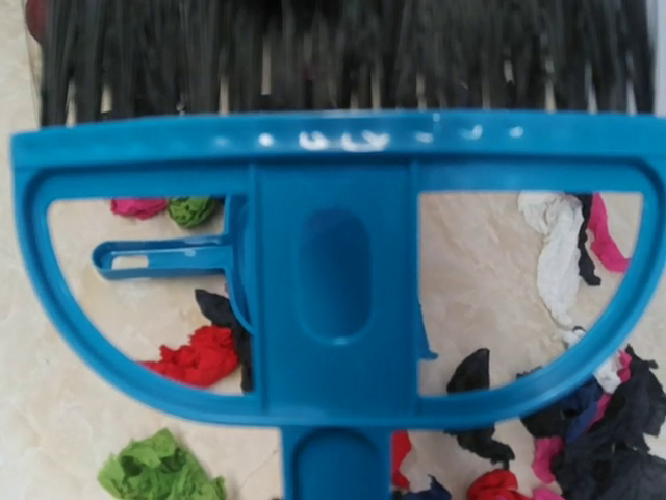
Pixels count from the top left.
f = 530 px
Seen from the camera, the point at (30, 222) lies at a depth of 8 centimeters.
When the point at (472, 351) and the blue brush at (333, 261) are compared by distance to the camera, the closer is the blue brush at (333, 261).
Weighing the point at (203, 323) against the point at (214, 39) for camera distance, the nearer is the point at (214, 39).
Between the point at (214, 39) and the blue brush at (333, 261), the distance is 4 centimeters.
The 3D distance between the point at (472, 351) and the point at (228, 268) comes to 17 centimeters.
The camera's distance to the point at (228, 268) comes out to 28 centimeters.
